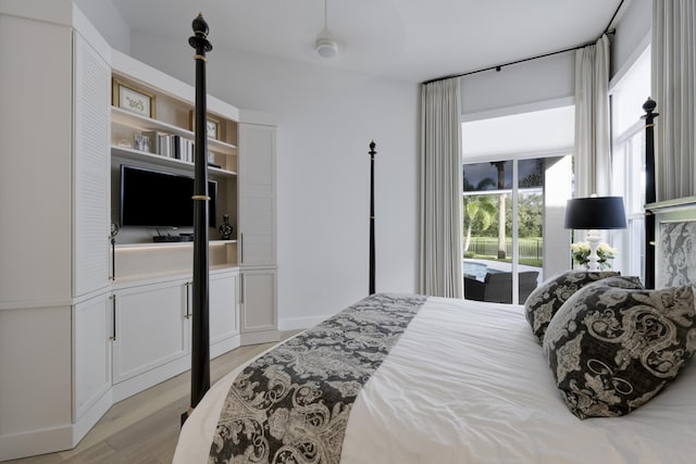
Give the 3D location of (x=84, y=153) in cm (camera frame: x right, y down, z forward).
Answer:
(-155, -46, 190)

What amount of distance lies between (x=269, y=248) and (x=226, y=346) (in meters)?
1.02

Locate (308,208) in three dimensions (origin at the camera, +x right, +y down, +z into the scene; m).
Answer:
(-0.47, -0.29, 3.87)

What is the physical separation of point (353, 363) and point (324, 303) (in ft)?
9.19

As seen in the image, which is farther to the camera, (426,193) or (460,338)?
(426,193)

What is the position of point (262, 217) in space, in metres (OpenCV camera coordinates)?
(-0.89, -0.15, 3.38)

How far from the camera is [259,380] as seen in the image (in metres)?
1.06

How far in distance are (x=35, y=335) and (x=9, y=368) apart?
0.19 metres

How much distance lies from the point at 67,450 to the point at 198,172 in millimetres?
1708

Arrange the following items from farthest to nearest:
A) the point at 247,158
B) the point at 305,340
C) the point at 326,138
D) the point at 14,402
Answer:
the point at 326,138 > the point at 247,158 > the point at 14,402 > the point at 305,340

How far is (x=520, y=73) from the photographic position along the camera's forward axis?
3.70 metres

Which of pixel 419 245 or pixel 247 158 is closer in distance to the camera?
pixel 247 158

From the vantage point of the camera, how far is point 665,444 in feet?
2.39

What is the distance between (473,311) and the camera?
1.98 metres

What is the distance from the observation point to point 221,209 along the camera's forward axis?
3.50 m

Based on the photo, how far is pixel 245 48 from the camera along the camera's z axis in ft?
11.6

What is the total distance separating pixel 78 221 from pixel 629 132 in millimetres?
4267

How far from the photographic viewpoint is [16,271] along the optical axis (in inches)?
65.7

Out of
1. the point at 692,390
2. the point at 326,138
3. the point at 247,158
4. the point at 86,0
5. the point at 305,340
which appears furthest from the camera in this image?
the point at 326,138

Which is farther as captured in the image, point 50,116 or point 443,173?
point 443,173

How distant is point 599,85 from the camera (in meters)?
3.15

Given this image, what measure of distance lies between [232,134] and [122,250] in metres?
1.59

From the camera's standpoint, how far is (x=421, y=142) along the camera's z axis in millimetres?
4160
